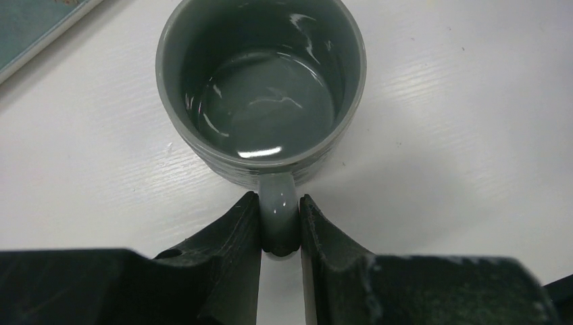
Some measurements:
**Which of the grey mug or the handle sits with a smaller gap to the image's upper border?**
The grey mug

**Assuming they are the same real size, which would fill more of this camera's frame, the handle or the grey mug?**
The handle

